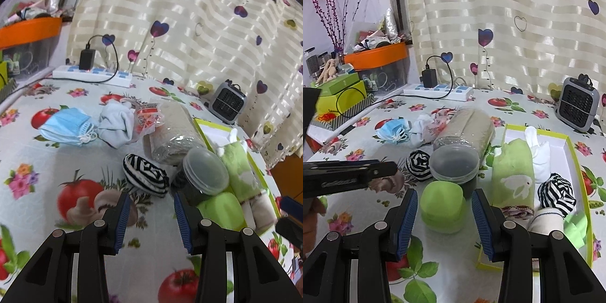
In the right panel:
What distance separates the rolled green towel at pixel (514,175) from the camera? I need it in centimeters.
20.4 centimeters
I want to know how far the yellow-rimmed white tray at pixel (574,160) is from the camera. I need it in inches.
10.3 inches
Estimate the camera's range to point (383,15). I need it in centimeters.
51.9 centimeters
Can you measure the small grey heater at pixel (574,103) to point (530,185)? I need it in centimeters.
33.4 centimeters
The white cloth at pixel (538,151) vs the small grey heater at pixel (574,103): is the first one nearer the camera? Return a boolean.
True
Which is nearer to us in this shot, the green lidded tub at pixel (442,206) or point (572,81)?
The green lidded tub at pixel (442,206)
